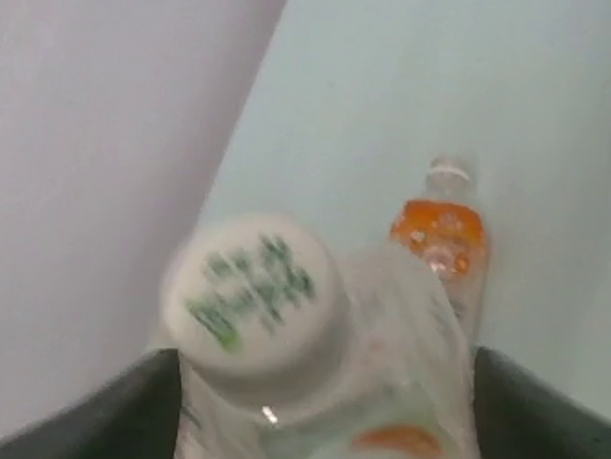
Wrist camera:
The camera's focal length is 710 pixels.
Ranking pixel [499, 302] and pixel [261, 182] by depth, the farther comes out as pixel [261, 182].
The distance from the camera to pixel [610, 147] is 46.6cm.
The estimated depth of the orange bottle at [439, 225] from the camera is 46.9cm.
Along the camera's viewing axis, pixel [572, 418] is 10.1cm out.
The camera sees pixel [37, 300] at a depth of 71.6cm.
